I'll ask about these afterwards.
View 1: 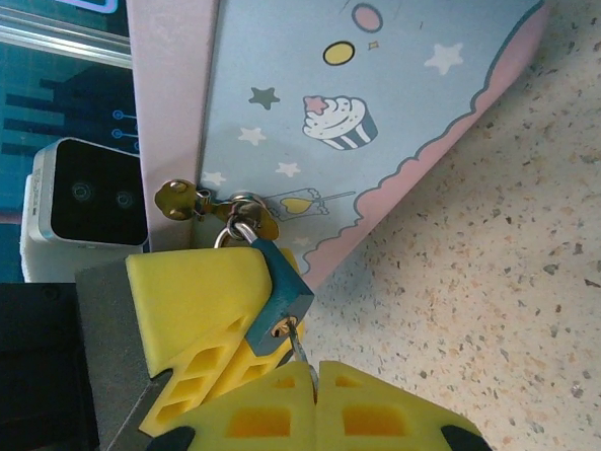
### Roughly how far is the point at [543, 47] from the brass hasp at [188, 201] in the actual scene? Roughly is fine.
~0.12 m

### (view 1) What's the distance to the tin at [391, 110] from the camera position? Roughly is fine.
~0.09 m

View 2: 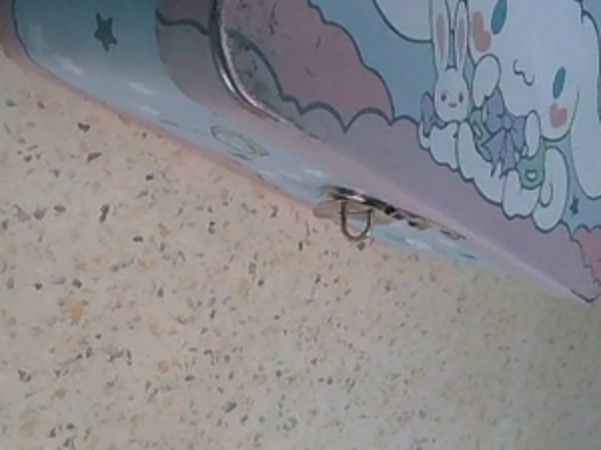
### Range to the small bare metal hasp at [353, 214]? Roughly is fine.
~0.20 m

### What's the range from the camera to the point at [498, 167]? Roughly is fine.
~0.17 m

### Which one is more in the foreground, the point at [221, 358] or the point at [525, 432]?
The point at [221, 358]

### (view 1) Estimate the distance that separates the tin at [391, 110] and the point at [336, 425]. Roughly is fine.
~0.06 m

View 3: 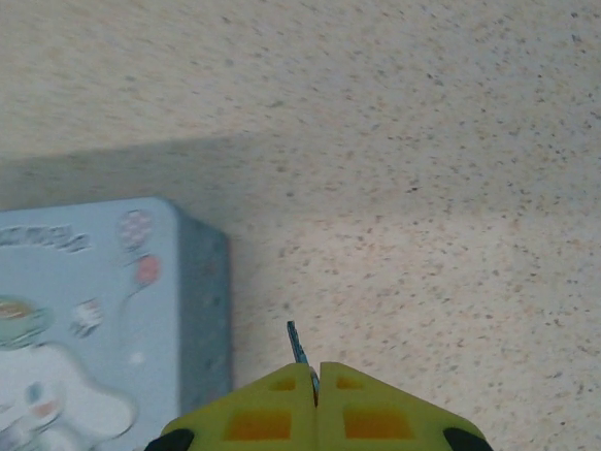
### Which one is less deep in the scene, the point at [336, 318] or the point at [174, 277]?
The point at [174, 277]

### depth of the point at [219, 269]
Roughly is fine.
~0.23 m

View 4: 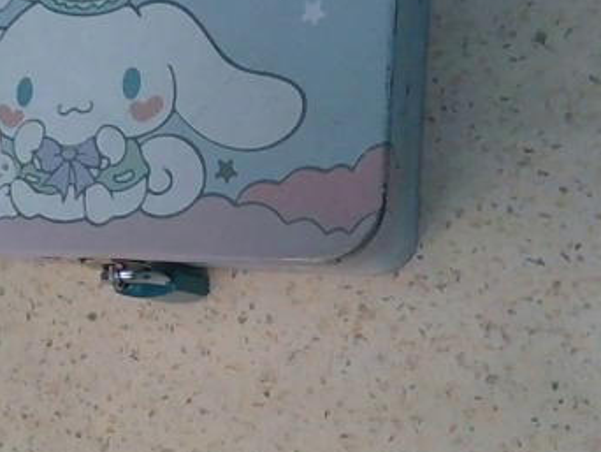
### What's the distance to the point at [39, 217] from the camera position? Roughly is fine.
~0.18 m

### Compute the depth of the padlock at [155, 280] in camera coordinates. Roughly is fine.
~0.22 m

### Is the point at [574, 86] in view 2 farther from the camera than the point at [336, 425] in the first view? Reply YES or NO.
YES

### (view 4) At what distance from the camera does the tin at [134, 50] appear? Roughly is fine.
~0.18 m

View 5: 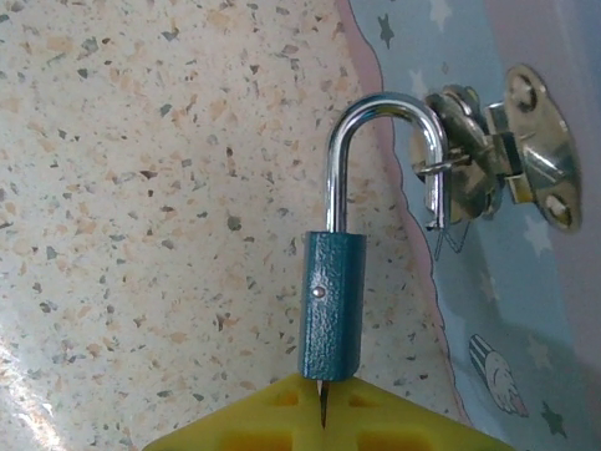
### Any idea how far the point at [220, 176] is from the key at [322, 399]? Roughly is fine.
~0.06 m

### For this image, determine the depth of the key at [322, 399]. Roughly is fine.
~0.08 m

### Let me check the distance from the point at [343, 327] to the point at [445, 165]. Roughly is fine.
~0.03 m

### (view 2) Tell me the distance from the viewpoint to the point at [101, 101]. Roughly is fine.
~0.17 m

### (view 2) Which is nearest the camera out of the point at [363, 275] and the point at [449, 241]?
The point at [449, 241]

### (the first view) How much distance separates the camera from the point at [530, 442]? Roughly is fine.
~0.12 m

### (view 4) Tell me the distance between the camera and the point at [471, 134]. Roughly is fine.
~0.23 m

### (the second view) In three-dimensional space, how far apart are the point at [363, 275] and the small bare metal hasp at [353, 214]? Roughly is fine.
~0.08 m

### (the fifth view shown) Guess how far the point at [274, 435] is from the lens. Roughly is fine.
~0.07 m

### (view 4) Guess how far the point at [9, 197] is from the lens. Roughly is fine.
~0.19 m

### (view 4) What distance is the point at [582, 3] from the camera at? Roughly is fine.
~0.22 m

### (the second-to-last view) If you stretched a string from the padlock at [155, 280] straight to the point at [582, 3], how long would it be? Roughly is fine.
~0.15 m

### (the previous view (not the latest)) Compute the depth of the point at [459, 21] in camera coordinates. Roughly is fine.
~0.23 m

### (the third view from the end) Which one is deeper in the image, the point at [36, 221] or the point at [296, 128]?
The point at [296, 128]

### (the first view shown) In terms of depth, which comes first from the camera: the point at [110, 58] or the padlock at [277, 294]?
The padlock at [277, 294]

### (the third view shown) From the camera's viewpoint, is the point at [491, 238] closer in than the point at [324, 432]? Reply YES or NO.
NO

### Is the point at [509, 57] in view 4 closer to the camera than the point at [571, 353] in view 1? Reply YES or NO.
NO

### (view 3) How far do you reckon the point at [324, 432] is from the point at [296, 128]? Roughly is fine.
~0.22 m

